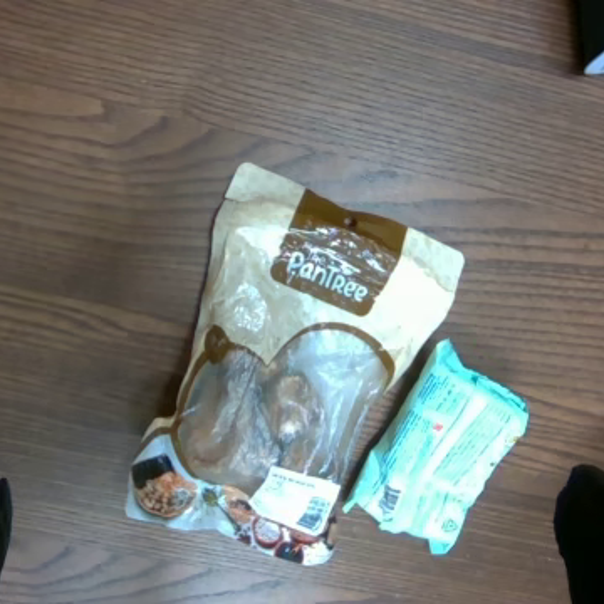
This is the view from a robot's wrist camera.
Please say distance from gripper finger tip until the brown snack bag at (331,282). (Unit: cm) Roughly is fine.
25 centimetres.
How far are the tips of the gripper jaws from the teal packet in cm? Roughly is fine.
28 centimetres.
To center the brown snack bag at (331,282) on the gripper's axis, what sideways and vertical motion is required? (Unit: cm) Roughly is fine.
4 centimetres right, 6 centimetres down.
